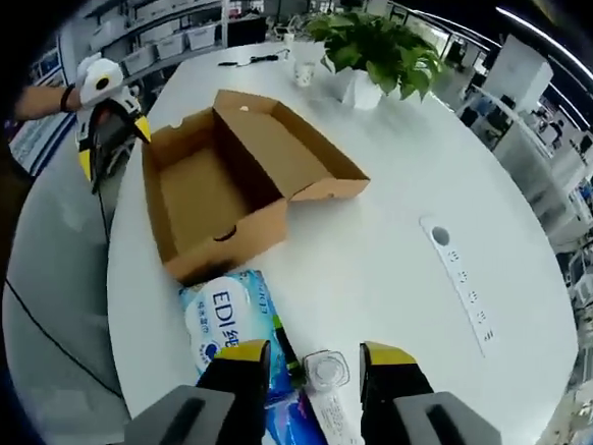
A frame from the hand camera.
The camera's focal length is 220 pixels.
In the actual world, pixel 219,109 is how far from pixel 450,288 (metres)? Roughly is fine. 0.52 metres
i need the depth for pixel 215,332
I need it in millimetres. 177 millimetres
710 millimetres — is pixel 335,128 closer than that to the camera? Yes
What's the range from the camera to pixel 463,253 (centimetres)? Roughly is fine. 31 centimetres
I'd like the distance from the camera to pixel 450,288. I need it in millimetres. 273 millimetres
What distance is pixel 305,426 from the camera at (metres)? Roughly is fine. 0.14 metres
